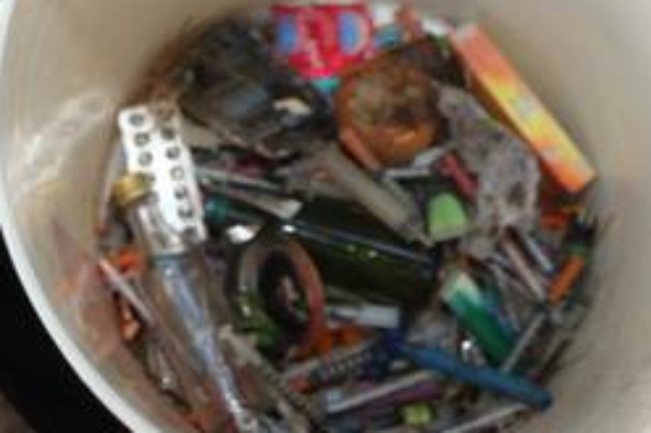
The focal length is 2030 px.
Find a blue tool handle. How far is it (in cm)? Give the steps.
Pixel: (479, 376)
Endpoints: (400, 347), (552, 402)
Size in the image = √((552 - 400)² + (402 - 347)²) = 162 px
Physical size ≈ 8.2 cm
Depth = focal length × physical size / size in the image = 2030 × 8.2 / 162 = 102.8 cm
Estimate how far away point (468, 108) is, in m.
1.116
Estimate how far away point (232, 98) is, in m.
1.108
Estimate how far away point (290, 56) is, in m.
1.150
